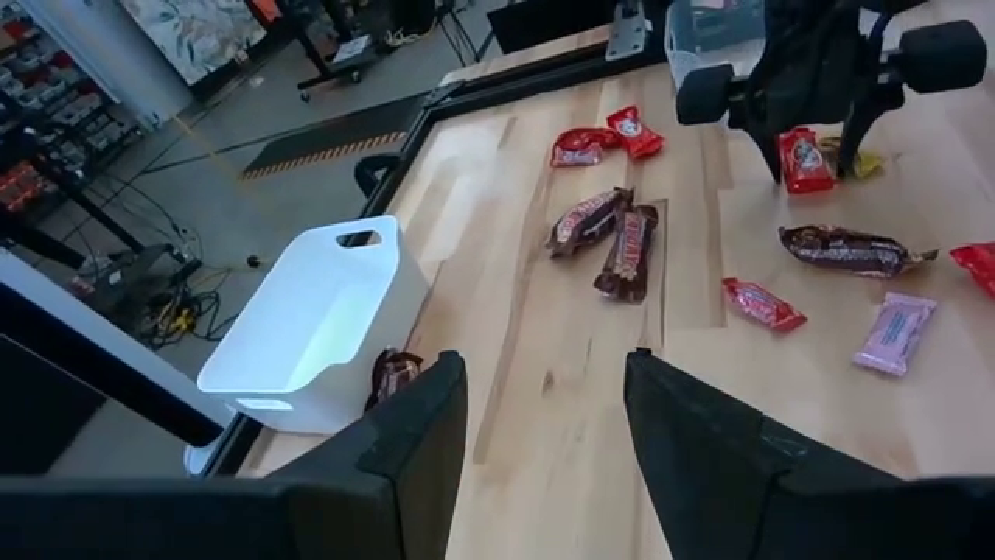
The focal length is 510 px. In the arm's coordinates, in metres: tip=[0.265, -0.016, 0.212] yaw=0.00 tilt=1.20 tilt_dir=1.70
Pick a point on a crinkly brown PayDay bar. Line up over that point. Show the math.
Crinkly brown PayDay bar: pixel (585, 224)
Going straight down, the gripper lands: below the image
Gap right in the image: about 0.001 m
Gap up in the image: about 0.304 m
Image right, in the arm's axes = (cos(yaw), sin(yaw)) = (cos(0.00), sin(0.00)) = (1.000, 0.000)
Image up, in the arm's axes = (-sin(yaw), cos(yaw)) = (0.000, 1.000)
Move = gap right * image right + gap up * image up = 0.001 * (1.000, 0.000) + 0.304 * (0.000, 1.000) = (0.001, 0.304) m
Target = tip + move = (0.265, -0.016) + (0.001, 0.304) = (0.266, 0.288) m
Length of the move = sqrt(0.001^2 + 0.304^2) = 0.304 m
Lined up before moving (within 0.02 m)? 0.304 >= 0.02, so no
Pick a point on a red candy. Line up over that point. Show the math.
Red candy: pixel (762, 305)
Going straight down, the gripper lands: below the image
Gap right in the image: about 0.107 m
Gap up in the image: about 0.176 m
Image right, in the arm's axes = (cos(yaw), sin(yaw)) = (cos(0.00), sin(0.00)) = (1.000, 0.000)
Image up, in the arm's axes = (-sin(yaw), cos(yaw)) = (0.000, 1.000)
Move = gap right * image right + gap up * image up = 0.107 * (1.000, 0.000) + 0.176 * (0.000, 1.000) = (0.107, 0.176) m
Target = tip + move = (0.265, -0.016) + (0.107, 0.176) = (0.372, 0.160) m
Length of the move = sqrt(0.107^2 + 0.176^2) = 0.206 m
Lined up before moving (within 0.02 m)? 0.206 >= 0.02, so no
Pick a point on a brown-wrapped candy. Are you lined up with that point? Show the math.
Brown-wrapped candy: pixel (844, 249)
Going straight down, the gripper lands: below the image
Gap right in the image: about 0.167 m
Gap up in the image: about 0.197 m
Image right, in the arm's axes = (cos(yaw), sin(yaw)) = (cos(0.00), sin(0.00)) = (1.000, 0.000)
Image up, in the arm's axes = (-sin(yaw), cos(yaw)) = (0.000, 1.000)
Move = gap right * image right + gap up * image up = 0.167 * (1.000, 0.000) + 0.197 * (0.000, 1.000) = (0.167, 0.197) m
Target = tip + move = (0.265, -0.016) + (0.167, 0.197) = (0.432, 0.181) m
Length of the move = sqrt(0.167^2 + 0.197^2) = 0.258 m
Lined up (within 0.02 m)? 0.258 >= 0.02, so no
